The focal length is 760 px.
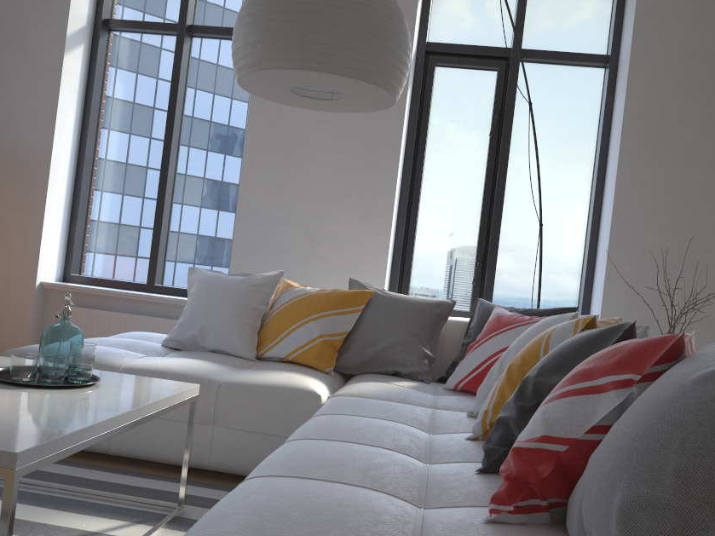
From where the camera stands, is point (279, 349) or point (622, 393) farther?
point (279, 349)

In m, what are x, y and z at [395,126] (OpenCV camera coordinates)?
(0.24, -0.88, 4.71)

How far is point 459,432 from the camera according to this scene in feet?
7.84

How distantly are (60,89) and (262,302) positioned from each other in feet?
7.96

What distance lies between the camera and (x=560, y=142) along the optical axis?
16.6 feet

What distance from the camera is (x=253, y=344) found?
11.6 ft

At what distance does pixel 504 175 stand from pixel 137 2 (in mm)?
2907

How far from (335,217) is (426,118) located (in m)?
0.99

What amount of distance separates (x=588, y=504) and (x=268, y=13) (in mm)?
1709

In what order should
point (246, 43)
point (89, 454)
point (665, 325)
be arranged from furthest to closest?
point (665, 325)
point (89, 454)
point (246, 43)

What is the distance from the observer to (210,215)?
17.5 feet

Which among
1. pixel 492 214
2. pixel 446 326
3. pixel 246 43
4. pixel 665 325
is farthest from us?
pixel 492 214

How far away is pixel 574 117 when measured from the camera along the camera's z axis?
5.04 meters

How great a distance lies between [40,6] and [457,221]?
3.14 m

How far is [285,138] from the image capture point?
15.7ft

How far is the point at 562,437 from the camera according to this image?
144 cm

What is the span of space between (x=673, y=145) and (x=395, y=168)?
165 centimetres

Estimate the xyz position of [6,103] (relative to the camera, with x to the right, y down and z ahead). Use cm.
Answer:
(-236, -110, 503)

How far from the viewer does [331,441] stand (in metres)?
2.00

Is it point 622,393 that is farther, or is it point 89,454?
point 89,454

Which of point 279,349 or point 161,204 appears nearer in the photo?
point 279,349

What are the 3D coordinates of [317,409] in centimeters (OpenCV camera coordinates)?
(-15, 54, 287)

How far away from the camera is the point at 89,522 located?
2.32 meters
